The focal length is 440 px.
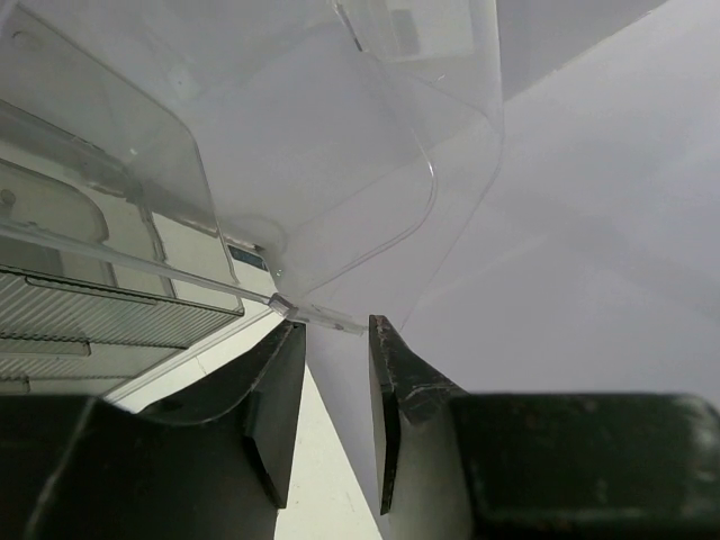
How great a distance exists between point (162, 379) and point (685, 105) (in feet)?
2.66

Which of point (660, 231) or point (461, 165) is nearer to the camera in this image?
point (660, 231)

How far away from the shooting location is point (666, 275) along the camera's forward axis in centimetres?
63.2

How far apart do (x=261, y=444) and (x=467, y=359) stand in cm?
67.4

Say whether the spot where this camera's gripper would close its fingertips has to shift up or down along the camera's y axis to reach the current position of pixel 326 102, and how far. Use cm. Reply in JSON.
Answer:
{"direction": "up", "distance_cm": 23.8}

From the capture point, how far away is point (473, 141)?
76.8cm

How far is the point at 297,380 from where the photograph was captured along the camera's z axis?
0.437ft

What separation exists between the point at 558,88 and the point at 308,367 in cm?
63.9

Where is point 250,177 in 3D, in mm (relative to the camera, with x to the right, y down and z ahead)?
(-147, -141, 640)

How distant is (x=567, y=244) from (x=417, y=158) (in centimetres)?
28.9

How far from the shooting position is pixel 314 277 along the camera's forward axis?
0.84 m

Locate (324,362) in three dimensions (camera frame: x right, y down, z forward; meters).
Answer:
(-0.049, 0.160, 0.797)

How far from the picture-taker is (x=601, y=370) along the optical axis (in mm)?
646

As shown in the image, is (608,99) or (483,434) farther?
(608,99)

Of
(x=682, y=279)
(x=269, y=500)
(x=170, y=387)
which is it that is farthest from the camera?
(x=682, y=279)

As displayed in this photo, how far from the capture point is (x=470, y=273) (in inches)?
28.97

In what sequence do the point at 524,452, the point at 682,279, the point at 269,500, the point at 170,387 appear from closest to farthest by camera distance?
the point at 524,452 → the point at 269,500 → the point at 170,387 → the point at 682,279

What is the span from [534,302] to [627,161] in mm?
259

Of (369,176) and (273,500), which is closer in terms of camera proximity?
(273,500)

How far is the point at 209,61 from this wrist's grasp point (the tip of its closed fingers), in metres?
0.39

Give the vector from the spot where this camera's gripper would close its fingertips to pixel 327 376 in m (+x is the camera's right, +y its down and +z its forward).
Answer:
(-0.037, 0.165, 0.639)

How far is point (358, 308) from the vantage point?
79.8cm

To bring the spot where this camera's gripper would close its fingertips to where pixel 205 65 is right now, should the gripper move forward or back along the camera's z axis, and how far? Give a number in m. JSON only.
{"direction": "forward", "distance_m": 0.291}

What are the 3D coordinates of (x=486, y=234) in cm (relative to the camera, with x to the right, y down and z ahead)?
(22.6, -6.6, 73.7)

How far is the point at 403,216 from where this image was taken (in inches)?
31.30

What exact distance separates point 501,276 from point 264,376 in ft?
2.23

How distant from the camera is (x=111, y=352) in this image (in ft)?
0.89
